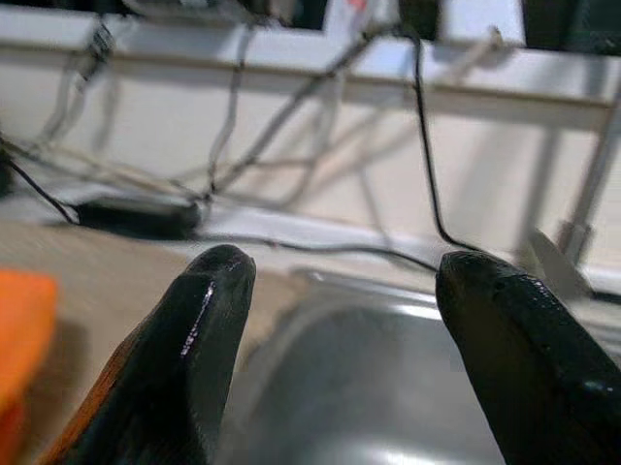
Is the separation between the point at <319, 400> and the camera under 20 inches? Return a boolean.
True
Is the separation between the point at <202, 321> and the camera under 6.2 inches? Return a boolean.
True
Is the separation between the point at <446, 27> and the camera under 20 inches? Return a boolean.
True
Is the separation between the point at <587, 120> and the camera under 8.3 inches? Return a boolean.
False
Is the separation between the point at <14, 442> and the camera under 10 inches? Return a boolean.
True
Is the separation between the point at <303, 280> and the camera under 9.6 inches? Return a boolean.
False
